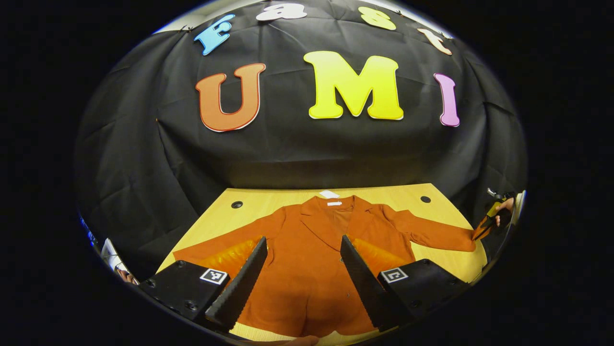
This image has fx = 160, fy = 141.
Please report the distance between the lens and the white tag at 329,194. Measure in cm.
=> 64.3 cm
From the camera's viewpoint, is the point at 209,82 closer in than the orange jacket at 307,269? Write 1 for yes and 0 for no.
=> 0
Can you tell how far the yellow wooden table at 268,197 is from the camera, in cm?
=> 66.5 cm
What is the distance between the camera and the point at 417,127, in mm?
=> 460 mm
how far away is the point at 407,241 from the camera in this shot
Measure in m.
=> 0.343 m
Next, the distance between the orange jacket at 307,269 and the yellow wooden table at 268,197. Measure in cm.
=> 41.4 cm
